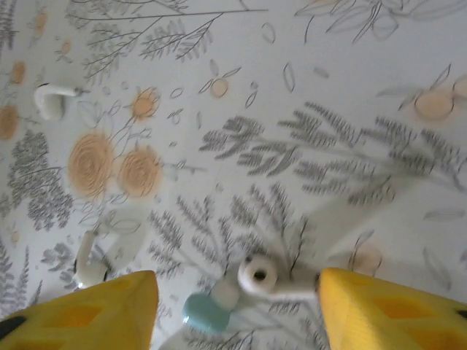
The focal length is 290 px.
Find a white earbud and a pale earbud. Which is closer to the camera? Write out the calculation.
White earbud: at (257, 276), depth ≈ 11.6 cm
Pale earbud: at (91, 273), depth ≈ 15.6 cm
Compare the depths: 11.6 < 15.6
Closer to the camera: white earbud
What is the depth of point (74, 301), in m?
0.071
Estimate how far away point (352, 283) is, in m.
0.078
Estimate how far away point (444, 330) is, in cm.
5.8
